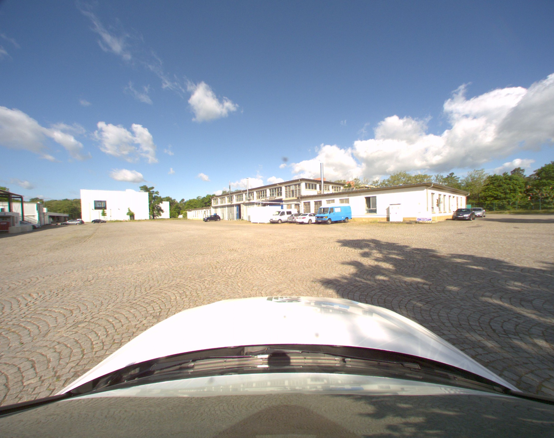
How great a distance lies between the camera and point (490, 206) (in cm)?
5298

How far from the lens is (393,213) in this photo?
24.3 m

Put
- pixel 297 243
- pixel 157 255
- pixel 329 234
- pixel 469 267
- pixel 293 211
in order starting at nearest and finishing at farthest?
pixel 469 267, pixel 157 255, pixel 297 243, pixel 329 234, pixel 293 211

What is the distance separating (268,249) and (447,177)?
244 ft

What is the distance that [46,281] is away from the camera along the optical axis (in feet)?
16.2

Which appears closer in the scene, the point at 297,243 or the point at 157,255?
the point at 157,255

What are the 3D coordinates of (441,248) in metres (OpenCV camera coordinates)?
(6.74, 1.28, 8.70)

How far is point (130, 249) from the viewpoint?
9683mm

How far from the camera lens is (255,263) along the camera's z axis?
6.69m

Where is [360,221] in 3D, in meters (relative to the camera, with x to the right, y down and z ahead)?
(10.67, 0.44, 27.89)

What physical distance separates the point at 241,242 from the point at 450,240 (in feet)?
35.3

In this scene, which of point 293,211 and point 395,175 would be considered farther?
point 395,175

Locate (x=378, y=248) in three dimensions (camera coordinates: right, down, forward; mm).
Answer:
(4237, 1317, 9027)

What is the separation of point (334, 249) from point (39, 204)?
256 feet

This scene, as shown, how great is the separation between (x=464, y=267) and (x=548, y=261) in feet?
8.25

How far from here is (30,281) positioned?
4985mm

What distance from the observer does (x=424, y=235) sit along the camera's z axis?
1296 cm

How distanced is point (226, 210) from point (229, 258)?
2158 inches

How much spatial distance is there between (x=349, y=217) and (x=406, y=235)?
13.9m

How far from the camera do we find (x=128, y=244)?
11.5 m

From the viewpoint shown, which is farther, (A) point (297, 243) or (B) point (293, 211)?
(B) point (293, 211)

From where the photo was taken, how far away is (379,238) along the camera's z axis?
1193 cm

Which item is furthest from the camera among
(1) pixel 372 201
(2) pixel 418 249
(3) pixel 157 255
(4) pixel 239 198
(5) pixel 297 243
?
(4) pixel 239 198
